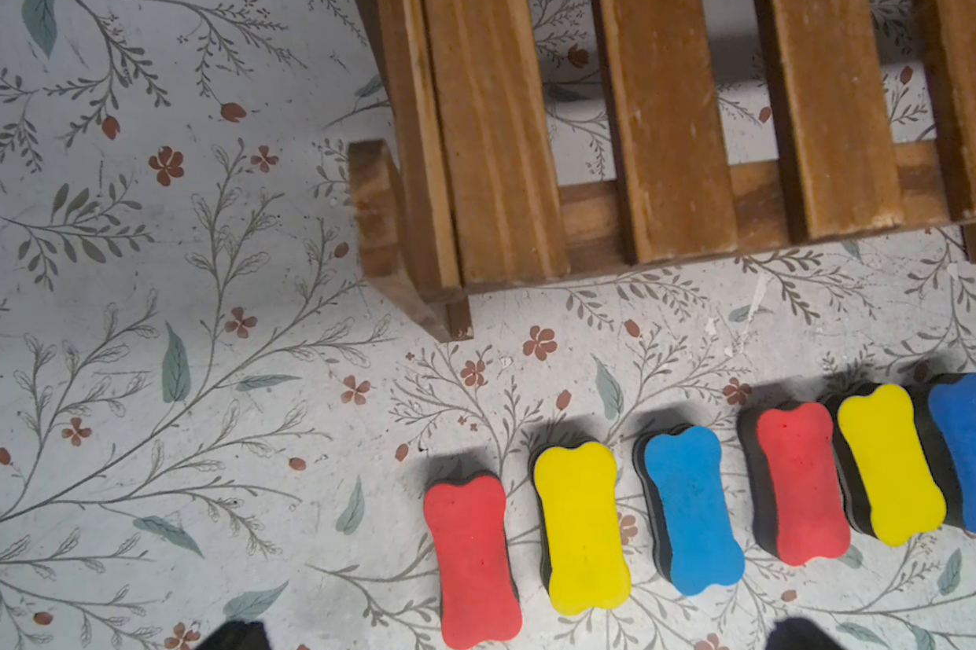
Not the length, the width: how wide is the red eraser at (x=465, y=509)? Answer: 30 mm
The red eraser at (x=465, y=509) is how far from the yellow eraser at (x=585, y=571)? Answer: 60 mm
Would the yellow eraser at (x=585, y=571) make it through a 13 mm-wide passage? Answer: No
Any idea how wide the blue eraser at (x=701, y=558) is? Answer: 34 mm
